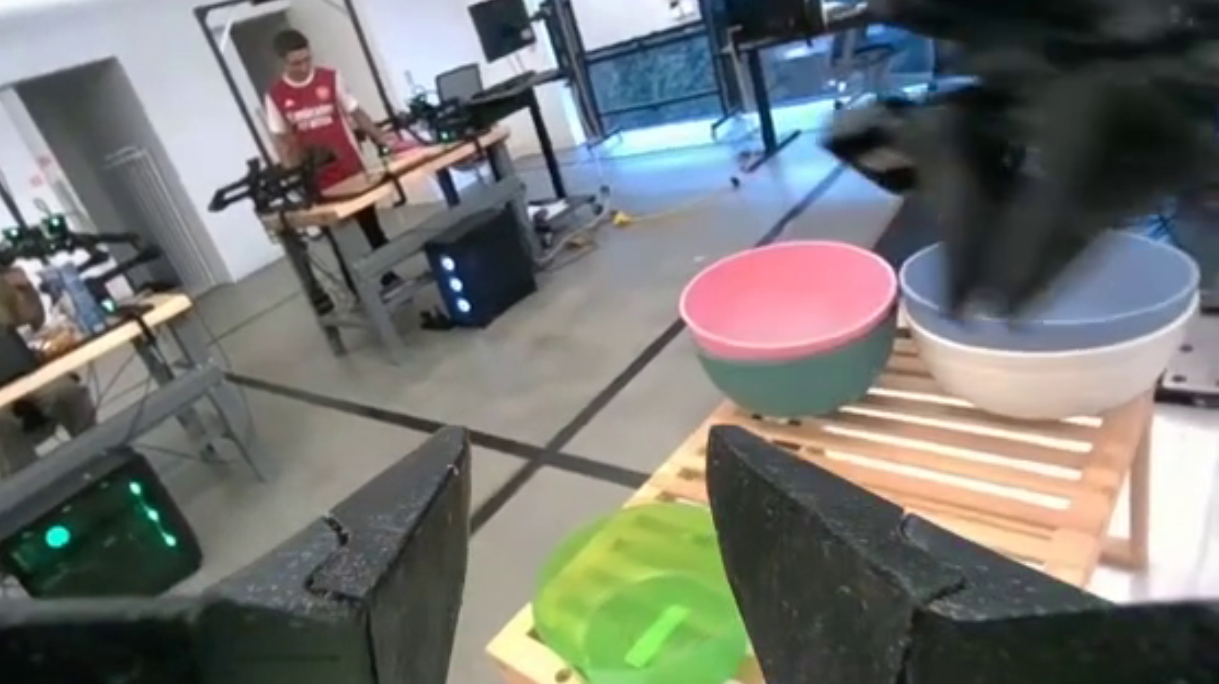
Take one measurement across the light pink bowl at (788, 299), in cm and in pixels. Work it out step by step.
Physical span ~ 14.9 cm
Edge pixels: (683, 315), (896, 285)
Span in pixels = sqrt((896 - 683)**2 + (315 - 285)**2) = 215 px
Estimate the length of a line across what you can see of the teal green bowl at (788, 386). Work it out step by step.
Physical span ~ 11.6 cm
Edge pixels: (721, 391), (890, 354)
Span in pixels = sqrt((890 - 721)**2 + (391 - 354)**2) = 173 px
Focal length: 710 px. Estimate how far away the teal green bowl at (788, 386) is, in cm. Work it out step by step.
Depth = focal length * physical span / span in pixels = 710 * 11.6 / 173 = 47.6 cm
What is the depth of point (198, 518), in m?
3.059
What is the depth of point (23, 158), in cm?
457.1
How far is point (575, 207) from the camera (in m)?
4.840
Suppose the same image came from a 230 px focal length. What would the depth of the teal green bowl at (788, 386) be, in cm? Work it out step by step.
Depth = focal length * physical span / span in pixels = 230 * 11.6 / 173 = 15.4 cm
